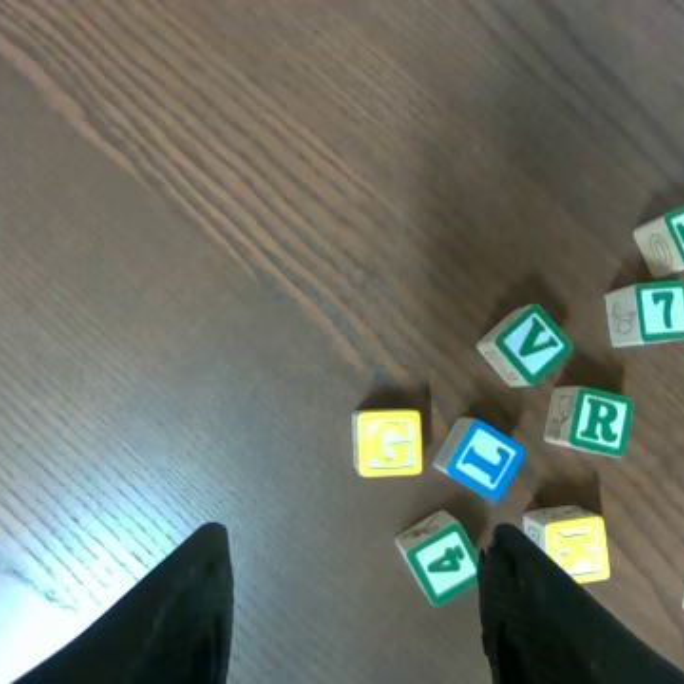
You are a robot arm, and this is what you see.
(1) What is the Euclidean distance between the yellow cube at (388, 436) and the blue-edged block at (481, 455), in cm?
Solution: 4.6
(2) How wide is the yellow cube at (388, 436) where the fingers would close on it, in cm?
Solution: 3.2
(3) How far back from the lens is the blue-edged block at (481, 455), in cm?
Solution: 29.5
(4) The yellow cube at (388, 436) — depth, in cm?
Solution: 29.1
